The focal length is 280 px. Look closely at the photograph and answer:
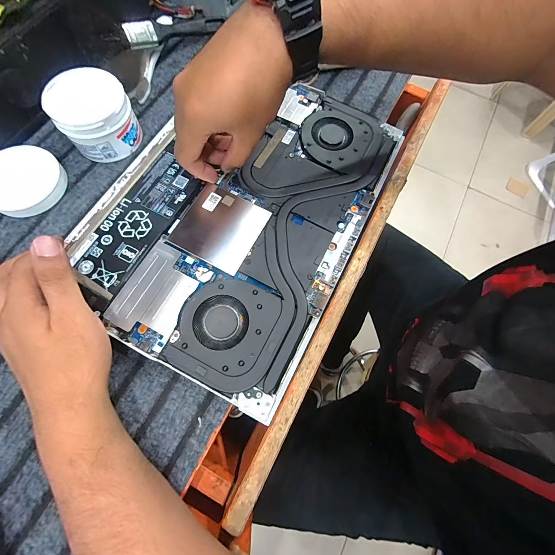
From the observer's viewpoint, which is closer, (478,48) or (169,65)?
(478,48)

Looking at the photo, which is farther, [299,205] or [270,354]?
[299,205]

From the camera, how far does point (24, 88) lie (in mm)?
286

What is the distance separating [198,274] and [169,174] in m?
0.12

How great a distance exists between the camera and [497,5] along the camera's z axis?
19.1cm

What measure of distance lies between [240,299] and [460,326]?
25.9cm

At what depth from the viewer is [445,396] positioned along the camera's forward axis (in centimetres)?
26.5

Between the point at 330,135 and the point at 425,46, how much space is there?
0.406ft

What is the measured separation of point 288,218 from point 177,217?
0.372 feet

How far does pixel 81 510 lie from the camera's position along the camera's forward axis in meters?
0.17

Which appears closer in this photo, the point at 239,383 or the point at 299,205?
the point at 239,383

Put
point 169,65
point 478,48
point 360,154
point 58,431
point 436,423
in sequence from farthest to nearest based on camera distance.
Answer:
point 169,65 > point 360,154 > point 436,423 > point 478,48 > point 58,431

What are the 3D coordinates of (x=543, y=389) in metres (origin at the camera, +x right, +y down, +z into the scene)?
(0.211, 0.089, 0.221)

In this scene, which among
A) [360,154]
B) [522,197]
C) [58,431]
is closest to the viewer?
[58,431]

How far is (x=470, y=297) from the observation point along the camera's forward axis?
0.33 m

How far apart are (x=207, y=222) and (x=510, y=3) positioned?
0.915 ft

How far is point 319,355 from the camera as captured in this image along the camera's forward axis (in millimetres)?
270

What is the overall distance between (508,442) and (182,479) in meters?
0.25

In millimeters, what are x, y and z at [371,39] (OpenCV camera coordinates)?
(67, -170, 198)

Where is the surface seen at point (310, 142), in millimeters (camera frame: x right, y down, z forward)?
(37, -153, 314)

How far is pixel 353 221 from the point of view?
0.29 m

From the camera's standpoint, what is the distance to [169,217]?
0.910 feet

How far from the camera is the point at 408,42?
204mm
